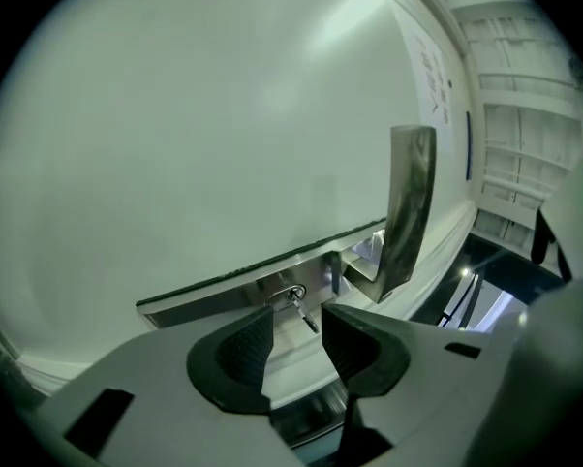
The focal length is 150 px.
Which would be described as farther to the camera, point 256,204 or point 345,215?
point 345,215

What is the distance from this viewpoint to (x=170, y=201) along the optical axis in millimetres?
74

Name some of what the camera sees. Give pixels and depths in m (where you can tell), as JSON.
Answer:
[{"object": "lock", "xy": [287, 295], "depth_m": 0.117}, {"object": "key", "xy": [303, 315]}]

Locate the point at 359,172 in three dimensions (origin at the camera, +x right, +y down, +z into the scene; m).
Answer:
(0.061, -0.055, 0.119)

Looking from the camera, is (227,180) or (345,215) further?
(345,215)

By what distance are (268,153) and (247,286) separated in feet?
0.302

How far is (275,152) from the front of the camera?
0.291ft

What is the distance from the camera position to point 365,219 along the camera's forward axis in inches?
5.52

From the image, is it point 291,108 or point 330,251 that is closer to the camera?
point 291,108

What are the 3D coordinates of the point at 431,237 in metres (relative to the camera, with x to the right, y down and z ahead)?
(0.296, 0.008, 0.237)

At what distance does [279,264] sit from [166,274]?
0.085m

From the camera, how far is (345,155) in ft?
0.353

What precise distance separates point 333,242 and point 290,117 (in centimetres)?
10.4

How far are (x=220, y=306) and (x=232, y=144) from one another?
0.110 meters

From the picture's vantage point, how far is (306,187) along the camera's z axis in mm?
105

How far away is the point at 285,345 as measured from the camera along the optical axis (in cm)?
12.4

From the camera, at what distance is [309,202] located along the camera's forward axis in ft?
0.361

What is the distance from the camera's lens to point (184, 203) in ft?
0.257
